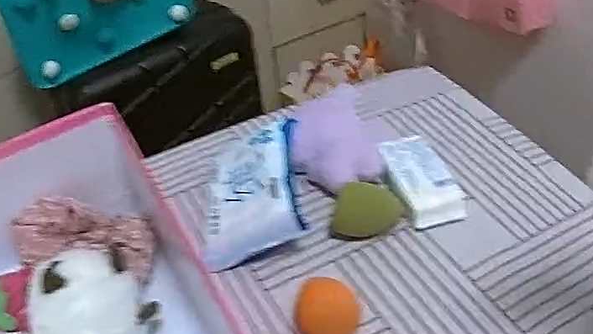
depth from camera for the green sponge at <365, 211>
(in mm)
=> 436 mm.
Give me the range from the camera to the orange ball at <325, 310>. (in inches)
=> 14.7 in.
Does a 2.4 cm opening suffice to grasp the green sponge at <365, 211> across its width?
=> No.
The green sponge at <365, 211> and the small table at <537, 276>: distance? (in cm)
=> 12.8 cm.
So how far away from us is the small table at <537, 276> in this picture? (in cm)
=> 41.8 cm.
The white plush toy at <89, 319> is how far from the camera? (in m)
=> 0.339 m.
